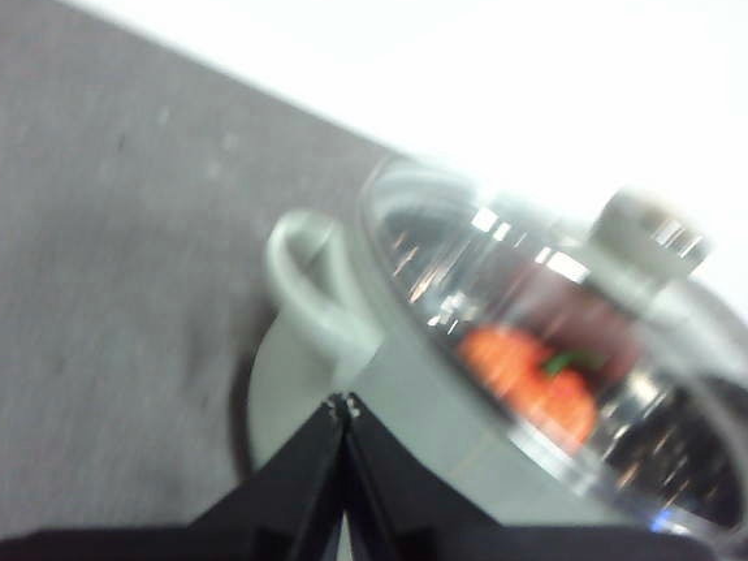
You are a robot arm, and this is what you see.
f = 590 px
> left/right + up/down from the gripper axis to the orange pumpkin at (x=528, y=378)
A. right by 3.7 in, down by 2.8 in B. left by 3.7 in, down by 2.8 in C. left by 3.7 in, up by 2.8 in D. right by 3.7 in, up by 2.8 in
A
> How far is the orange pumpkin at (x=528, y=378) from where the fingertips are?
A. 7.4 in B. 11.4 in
A
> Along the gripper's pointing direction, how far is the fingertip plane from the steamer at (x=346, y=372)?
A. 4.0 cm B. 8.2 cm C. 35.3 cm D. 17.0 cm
B
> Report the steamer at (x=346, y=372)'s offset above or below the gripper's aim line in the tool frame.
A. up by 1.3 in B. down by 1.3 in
B
